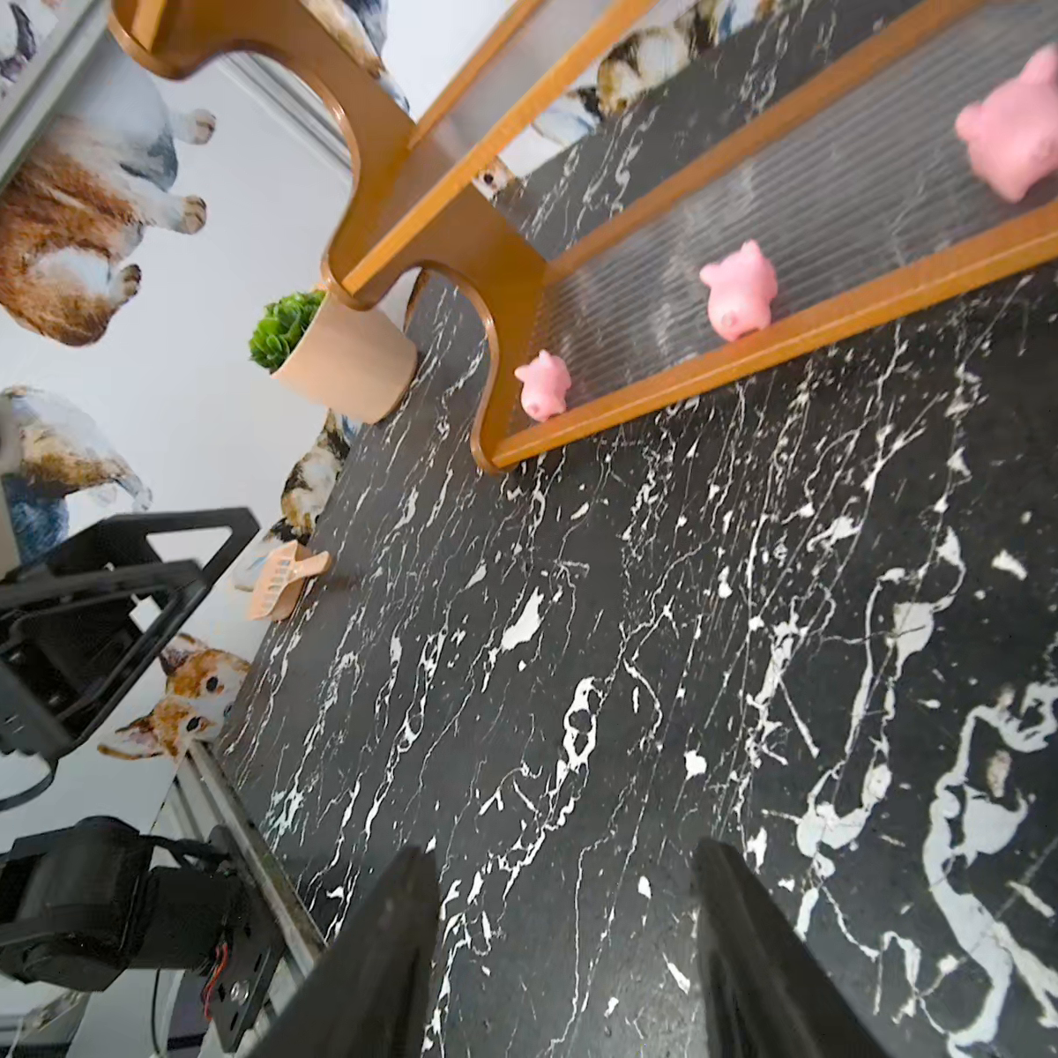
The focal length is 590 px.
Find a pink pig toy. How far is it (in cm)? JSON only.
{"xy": [1023, 130], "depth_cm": 21.1}
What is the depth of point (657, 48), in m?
0.555
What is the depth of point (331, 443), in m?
0.806
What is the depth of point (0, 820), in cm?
62.0
